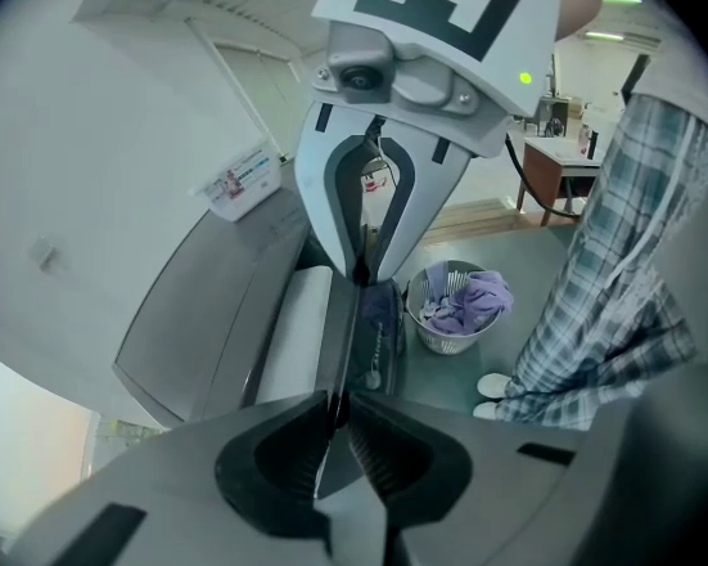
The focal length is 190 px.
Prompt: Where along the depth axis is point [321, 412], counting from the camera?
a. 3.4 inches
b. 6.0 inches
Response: a

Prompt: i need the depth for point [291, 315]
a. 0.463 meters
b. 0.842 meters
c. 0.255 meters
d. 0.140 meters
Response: d

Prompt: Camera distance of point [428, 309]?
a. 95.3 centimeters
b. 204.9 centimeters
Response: a

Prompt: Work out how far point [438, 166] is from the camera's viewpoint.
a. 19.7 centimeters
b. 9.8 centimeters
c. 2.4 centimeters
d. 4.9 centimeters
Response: b

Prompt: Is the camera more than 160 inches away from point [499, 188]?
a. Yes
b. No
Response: b

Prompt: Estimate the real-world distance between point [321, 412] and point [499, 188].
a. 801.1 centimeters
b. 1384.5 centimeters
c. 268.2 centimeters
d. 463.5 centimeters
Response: c

